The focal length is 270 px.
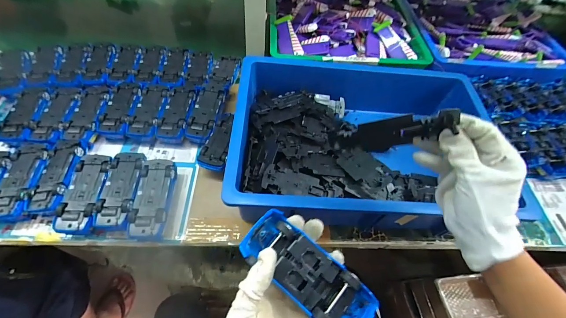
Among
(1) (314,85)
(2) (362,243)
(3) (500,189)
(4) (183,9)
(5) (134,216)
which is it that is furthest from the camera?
(4) (183,9)

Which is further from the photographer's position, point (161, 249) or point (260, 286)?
point (161, 249)

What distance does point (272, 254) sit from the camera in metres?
0.229

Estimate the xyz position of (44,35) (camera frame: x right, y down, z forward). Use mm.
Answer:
(-1166, -606, 1342)

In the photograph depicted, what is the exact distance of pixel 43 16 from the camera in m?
1.304

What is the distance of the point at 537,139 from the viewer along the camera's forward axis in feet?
1.894

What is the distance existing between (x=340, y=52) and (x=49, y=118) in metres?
0.603

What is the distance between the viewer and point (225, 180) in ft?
1.240

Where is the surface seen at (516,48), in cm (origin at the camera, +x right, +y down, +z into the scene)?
(56.8, -27.0, 66.9)

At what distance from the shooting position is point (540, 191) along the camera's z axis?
1.800 feet

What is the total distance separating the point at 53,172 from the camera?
440 millimetres

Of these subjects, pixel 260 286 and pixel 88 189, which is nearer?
pixel 260 286

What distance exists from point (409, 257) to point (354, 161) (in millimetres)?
918

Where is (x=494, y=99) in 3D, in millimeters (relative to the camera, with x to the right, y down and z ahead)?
(491, -140, 638)

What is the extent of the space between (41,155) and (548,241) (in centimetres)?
90.0

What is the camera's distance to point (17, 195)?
0.414m

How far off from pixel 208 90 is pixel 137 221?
0.286 m

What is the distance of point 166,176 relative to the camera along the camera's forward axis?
44.7cm

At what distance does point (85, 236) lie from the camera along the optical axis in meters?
0.429

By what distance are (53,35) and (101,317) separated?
1371 millimetres

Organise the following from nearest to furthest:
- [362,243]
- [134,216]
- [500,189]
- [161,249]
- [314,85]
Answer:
[500,189], [134,216], [362,243], [161,249], [314,85]

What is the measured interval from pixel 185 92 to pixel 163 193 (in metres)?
0.228

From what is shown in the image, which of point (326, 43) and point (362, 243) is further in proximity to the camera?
point (326, 43)
